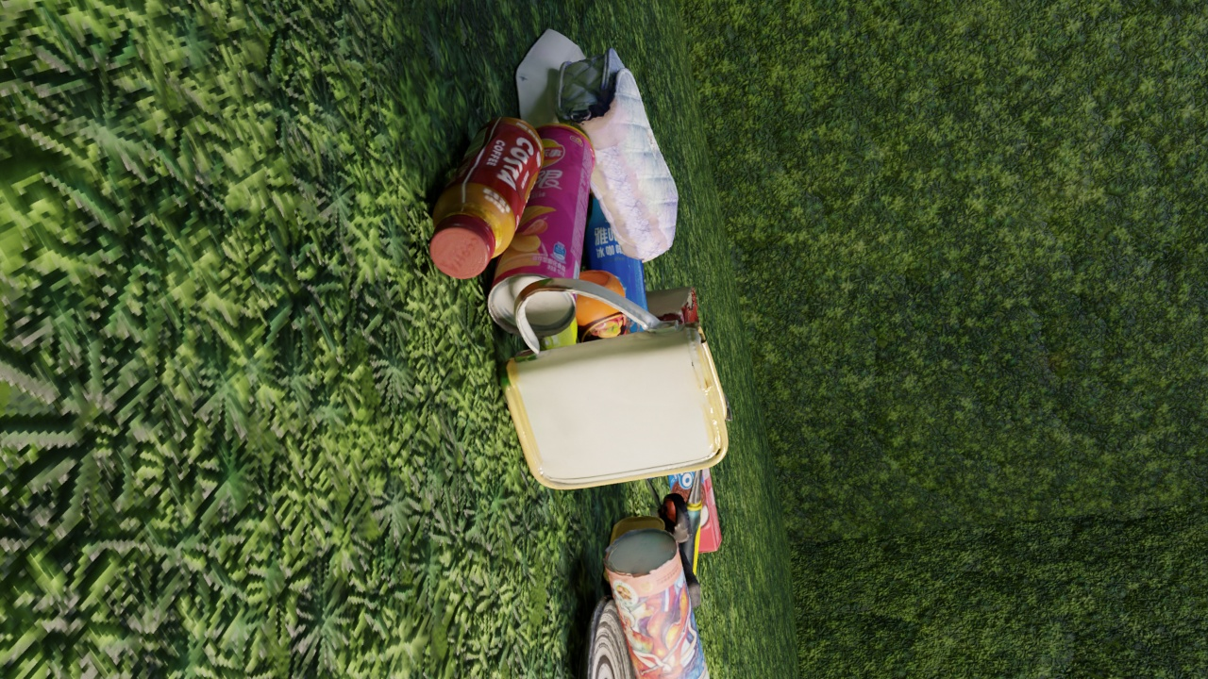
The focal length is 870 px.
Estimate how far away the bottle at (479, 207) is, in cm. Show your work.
Edge pixels: (518, 118), (449, 276)
True size across the view ≈ 12.5 cm
Size in the image = √((518 - 449)² + (276 - 118)²) = 172 px
Distance from the camera = focal length × true size / size in the image = 870 × 12.5 / 172 = 63.2 cm
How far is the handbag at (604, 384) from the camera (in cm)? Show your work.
Edge pixels: (504, 389), (723, 389)
True size across the view ≈ 17.1 cm
Size in the image = 723 - 504 = 219 px
Distance from the camera = focal length × true size / size in the image = 870 × 17.1 / 219 = 67.9 cm
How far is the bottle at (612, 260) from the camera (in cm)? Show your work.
Edge pixels: (586, 224), (647, 308)
True size across the view ≈ 12.0 cm
Size in the image = √((647 - 586)² + (308 - 224)²) = 104 px
Distance from the camera = focal length × true size / size in the image = 870 × 12.0 / 104 = 100.4 cm
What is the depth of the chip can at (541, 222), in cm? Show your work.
Edge pixels: (564, 123), (537, 338)
True size across the view ≈ 18.4 cm
Size in the image = √((564 - 537)² + (338 - 123)²) = 217 px
Distance from the camera = focal length × true size / size in the image = 870 × 18.4 / 217 = 73.8 cm
